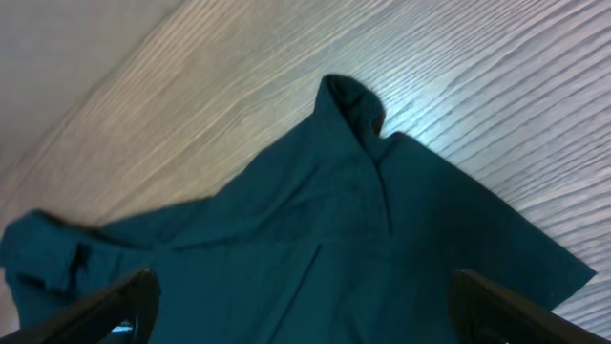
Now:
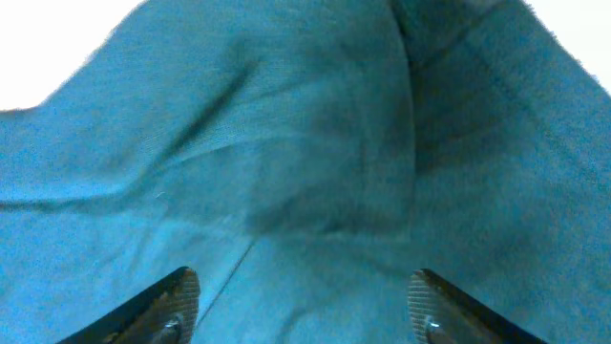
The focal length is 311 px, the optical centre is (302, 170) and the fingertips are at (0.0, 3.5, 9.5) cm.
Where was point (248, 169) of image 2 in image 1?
[314, 213]
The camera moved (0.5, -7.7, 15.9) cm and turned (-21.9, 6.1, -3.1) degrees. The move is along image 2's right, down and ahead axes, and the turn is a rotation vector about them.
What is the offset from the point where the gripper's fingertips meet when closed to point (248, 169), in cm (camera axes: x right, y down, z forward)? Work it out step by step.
Same point in image 1: (314, 213)
Lens distortion: small
Without the rotation = (314, 213) rotated by (21.9, -6.1, 3.1) degrees = (281, 92)
Shift in y = 92 − 169 = -77 px
Pixels from centre = 92 − 170 = -78 px
Depth = (focal length × move down − pixels from centre × move ahead) ÷ shift = (311 × (-7.7) − (-78) × 15.9) ÷ (-77) = (-2394.7 − (-1240.2)) ÷ (-77) = -1154.5 ÷ (-77) = 15.0 cm
Right of the camera = (x − centre x) × depth ÷ focal length = (248 − 302) × 15.0 ÷ 311 = -2.6 cm
Down from the camera = (y − centre y) × depth ÷ focal length = (169 − 170) × 15.0 ÷ 311 = 0.0 cm
From the fingertips = (right, down, depth) − fingertips = (-2.6, 0.0, 15.0) − (0.0, 3.5, 9.5) = (-2.6, -3.5, 5.5) cm
Would the fingertips close on that exact spot? no
